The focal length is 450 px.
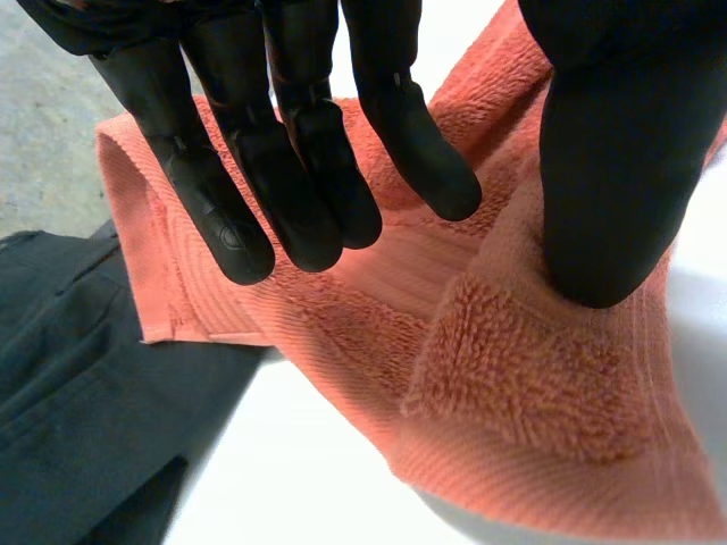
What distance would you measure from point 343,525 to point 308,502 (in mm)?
21

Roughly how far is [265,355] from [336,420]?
75 mm

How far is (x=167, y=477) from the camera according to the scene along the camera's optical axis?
0.218 meters

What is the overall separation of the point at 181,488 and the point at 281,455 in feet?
0.248

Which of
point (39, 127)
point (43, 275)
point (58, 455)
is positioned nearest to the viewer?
point (58, 455)

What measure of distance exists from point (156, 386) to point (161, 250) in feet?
0.219

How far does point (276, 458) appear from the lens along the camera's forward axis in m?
0.185

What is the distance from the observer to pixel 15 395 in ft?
0.647

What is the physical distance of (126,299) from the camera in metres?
0.241

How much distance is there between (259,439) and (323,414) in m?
0.040

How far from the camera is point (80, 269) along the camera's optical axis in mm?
256

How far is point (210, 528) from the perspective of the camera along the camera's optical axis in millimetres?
190

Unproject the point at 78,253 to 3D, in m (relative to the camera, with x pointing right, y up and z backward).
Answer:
(-0.175, 0.014, -0.272)

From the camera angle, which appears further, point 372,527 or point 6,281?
point 6,281

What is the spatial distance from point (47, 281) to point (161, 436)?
0.122 meters

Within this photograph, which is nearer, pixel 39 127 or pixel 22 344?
pixel 22 344

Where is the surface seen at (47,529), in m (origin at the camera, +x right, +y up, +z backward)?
(-0.126, -0.101, -0.176)

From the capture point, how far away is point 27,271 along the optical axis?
0.871ft

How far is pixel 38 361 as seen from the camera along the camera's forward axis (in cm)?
21.4

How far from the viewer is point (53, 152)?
56.9 cm

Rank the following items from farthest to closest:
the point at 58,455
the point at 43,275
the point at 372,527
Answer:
the point at 43,275
the point at 58,455
the point at 372,527

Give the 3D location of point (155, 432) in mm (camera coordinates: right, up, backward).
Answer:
(-99, -73, -208)

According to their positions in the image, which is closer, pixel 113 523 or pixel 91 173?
pixel 113 523
